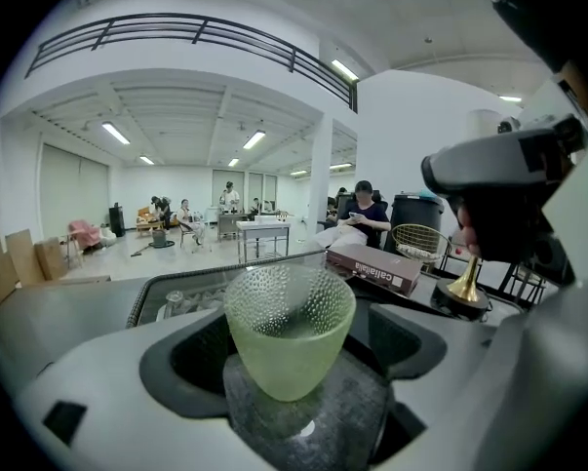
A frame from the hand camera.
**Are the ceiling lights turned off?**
No, they are on.

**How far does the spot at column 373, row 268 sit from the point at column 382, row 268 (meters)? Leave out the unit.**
0.02

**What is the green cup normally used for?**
It is normally used for holding drinks.

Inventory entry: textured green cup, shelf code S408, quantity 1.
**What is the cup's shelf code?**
S408

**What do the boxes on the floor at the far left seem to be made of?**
They seem to be made of cardboard.

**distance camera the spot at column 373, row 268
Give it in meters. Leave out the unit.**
0.32

